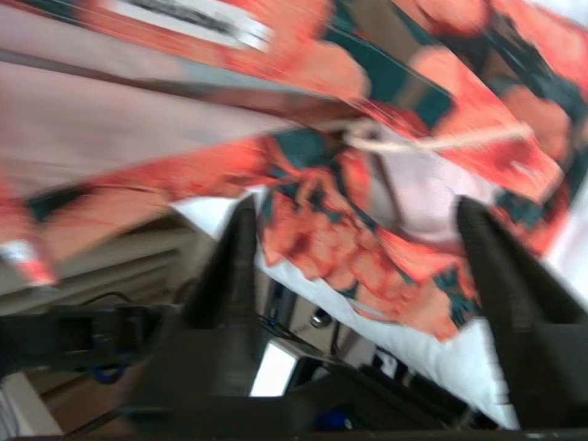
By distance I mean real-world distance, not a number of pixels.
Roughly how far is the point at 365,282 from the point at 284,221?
13.5 centimetres

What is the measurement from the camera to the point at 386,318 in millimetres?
472

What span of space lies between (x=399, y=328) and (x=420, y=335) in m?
0.03

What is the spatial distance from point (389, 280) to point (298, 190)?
0.17 meters

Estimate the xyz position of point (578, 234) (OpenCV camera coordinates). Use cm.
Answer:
(24.6, 1.2, 31.7)

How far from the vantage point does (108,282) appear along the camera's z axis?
1.65 meters

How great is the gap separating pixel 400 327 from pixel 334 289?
93mm

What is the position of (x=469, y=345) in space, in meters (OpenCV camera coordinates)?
(0.190, 0.135, 0.407)

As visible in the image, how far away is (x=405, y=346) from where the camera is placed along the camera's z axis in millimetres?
467

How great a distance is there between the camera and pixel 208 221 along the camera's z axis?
2.175ft

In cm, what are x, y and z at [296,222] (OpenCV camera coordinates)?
(0.5, 0.3, 52.2)

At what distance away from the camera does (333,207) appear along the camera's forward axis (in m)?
0.51

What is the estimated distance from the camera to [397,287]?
0.45m

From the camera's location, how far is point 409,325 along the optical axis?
17.76 inches

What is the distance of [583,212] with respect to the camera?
0.31m

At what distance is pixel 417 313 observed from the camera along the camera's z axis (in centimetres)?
44.3
